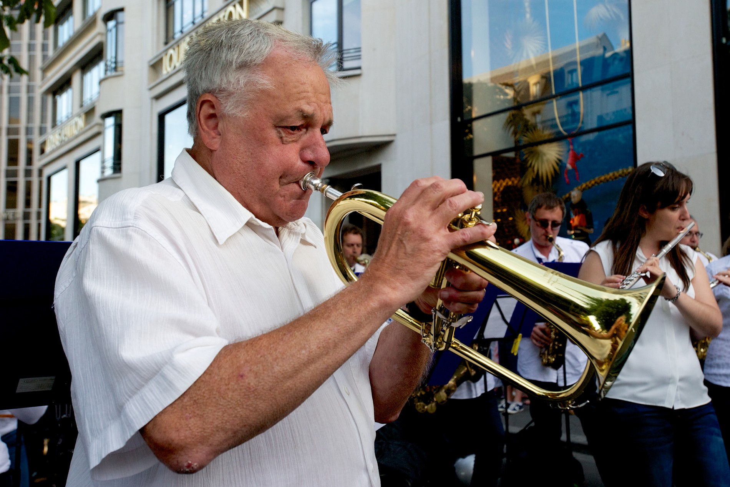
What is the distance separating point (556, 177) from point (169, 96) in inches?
455

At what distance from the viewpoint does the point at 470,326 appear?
288cm

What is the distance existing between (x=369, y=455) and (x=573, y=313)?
0.64m

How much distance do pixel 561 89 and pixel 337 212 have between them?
6.53 meters

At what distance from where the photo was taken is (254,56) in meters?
1.43

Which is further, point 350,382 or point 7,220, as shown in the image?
point 7,220

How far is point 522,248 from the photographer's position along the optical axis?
4.94m

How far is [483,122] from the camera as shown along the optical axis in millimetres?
8188

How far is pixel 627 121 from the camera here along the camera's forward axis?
250 inches

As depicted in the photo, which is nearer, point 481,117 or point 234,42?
point 234,42

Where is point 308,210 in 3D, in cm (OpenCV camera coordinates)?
(-103, -61, 1008)

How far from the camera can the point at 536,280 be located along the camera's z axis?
47.8 inches

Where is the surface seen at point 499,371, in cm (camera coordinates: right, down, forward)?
(39, 37, 159)

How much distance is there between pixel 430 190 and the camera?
1124mm

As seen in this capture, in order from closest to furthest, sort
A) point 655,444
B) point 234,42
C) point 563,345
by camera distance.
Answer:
point 234,42 < point 655,444 < point 563,345

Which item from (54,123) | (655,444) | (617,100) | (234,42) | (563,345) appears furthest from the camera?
(54,123)

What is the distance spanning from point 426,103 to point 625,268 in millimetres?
6352

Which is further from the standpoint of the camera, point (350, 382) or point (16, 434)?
point (16, 434)

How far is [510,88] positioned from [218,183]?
7.17 metres

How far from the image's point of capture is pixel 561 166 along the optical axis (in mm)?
7156

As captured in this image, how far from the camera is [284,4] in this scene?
1083 centimetres

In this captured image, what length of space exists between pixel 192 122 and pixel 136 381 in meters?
0.85

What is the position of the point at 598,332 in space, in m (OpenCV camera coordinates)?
(0.50, 0.19, 1.19)
